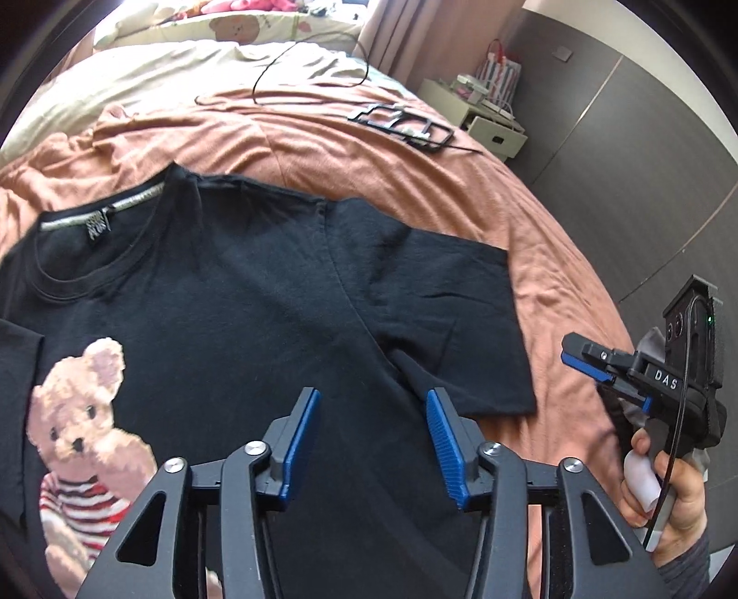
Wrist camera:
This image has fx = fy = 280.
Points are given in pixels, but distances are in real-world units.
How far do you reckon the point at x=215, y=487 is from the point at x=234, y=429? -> 10.3 centimeters
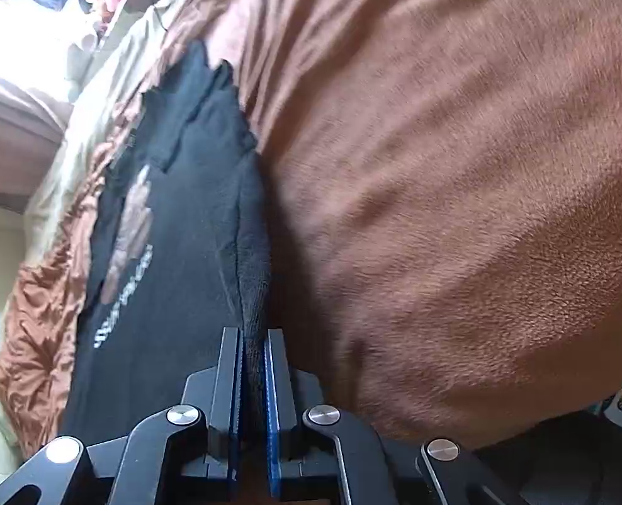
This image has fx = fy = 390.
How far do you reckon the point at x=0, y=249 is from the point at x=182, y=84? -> 167.2 centimeters
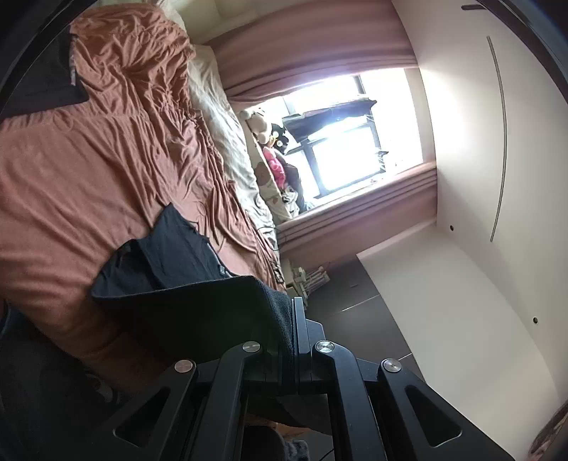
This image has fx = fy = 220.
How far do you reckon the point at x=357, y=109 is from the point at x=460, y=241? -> 183.4 centimeters
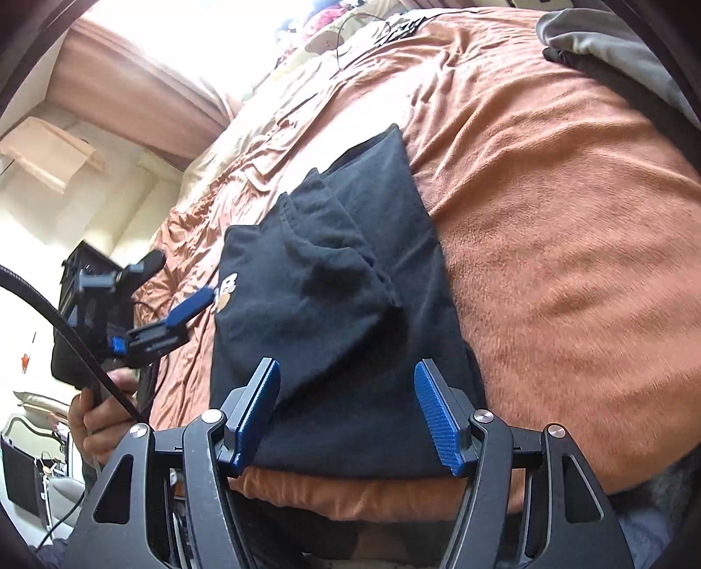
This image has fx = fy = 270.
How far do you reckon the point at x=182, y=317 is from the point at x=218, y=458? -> 23.3 centimeters
